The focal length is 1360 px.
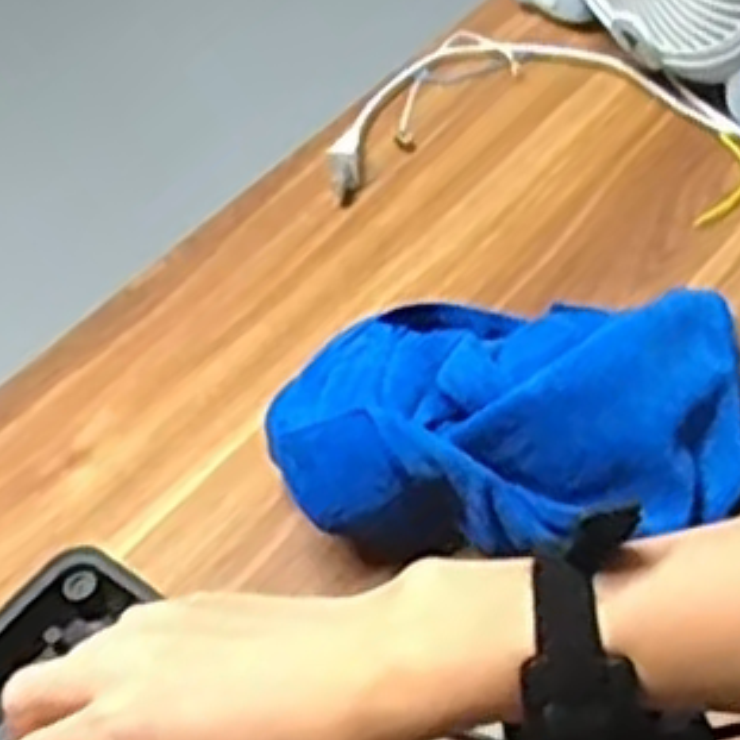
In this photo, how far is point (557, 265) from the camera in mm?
731

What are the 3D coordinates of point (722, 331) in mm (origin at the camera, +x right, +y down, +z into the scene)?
(171, -18, 651)

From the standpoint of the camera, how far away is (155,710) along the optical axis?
0.450m

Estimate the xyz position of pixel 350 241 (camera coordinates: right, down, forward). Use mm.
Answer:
(-10, -72, 768)

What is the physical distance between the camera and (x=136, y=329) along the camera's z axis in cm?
73.8

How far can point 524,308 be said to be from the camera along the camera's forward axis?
71.9 cm

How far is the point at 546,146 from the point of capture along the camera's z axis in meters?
0.793

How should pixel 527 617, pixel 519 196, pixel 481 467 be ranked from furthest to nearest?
pixel 519 196 → pixel 481 467 → pixel 527 617

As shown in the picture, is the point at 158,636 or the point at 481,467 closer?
the point at 158,636

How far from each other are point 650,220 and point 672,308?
0.368ft

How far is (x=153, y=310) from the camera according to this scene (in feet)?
2.441

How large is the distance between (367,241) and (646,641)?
392 mm

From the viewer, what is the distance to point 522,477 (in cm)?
58.2

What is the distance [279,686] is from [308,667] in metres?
0.010

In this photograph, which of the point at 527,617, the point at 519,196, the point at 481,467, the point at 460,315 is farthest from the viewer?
the point at 519,196

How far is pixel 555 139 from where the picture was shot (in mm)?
796

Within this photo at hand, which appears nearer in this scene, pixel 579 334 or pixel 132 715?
pixel 132 715

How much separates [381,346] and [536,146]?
0.788 feet

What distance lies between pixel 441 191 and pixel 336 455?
24.2 centimetres

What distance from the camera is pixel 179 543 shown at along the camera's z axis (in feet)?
2.148

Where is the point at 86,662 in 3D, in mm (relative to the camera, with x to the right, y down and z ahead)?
(-91, 95, 480)

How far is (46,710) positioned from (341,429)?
16.6 cm
